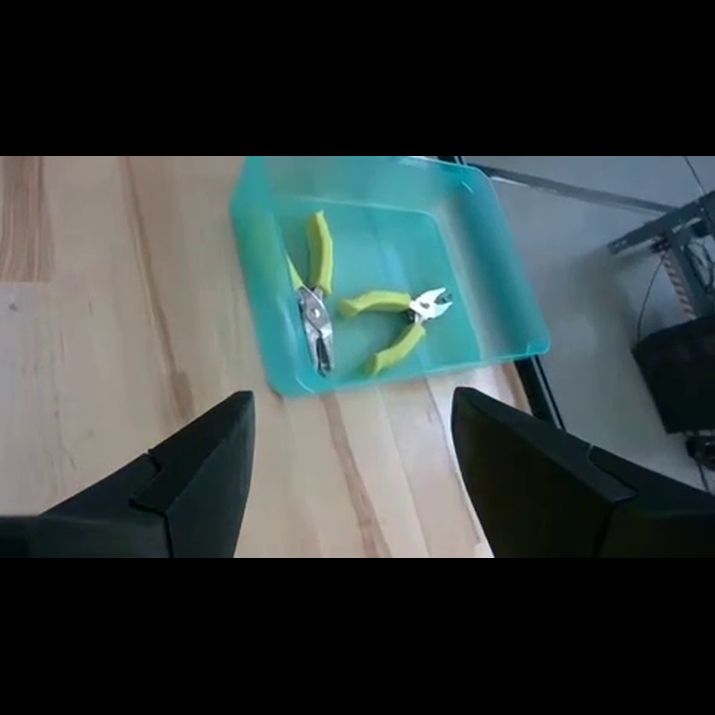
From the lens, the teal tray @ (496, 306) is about 473 mm away.
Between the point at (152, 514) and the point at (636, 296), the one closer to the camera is the point at (152, 514).
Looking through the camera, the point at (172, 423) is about 286 mm away.
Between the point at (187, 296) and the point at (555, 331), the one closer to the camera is the point at (187, 296).
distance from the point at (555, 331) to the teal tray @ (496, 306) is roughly 1897 mm
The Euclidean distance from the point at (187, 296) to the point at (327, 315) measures 103 mm.
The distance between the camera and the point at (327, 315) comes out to 362 mm.
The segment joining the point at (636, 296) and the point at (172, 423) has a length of 3047 mm.
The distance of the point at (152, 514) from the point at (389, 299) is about 352 mm.
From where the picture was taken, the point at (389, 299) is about 399 mm away.
